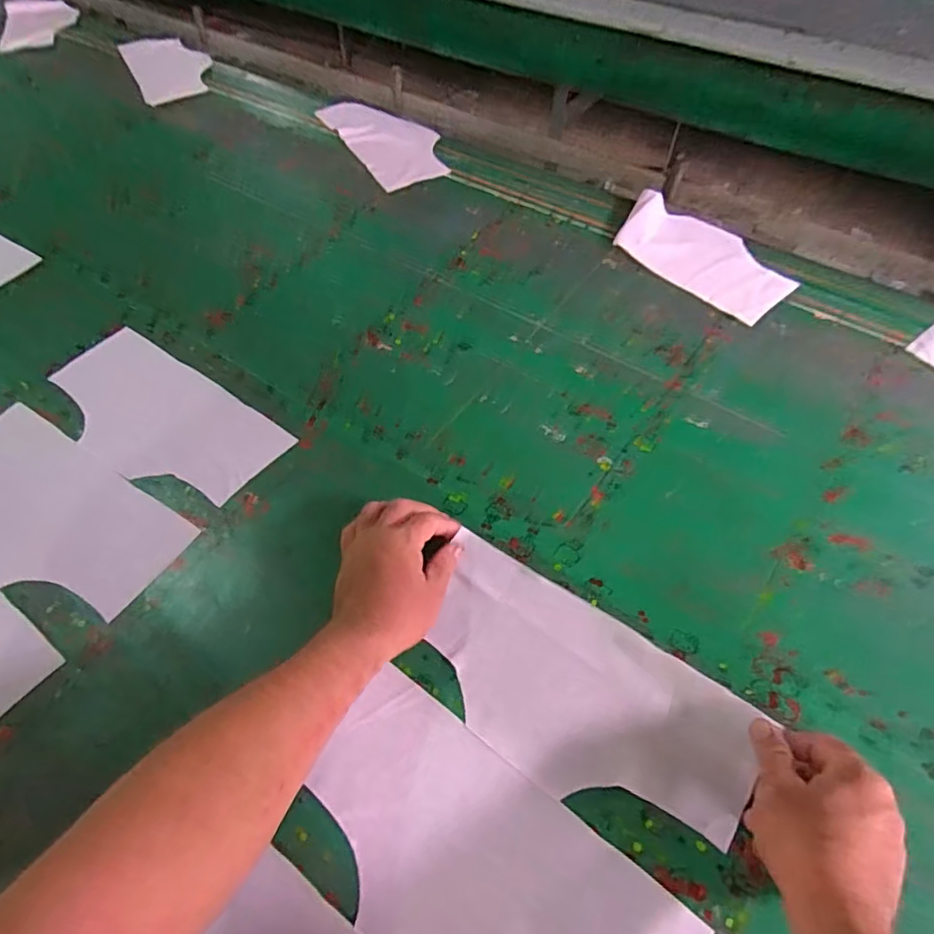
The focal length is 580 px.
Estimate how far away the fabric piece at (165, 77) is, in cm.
116.3
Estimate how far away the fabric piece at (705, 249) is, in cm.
78.4
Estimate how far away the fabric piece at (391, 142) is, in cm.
98.5
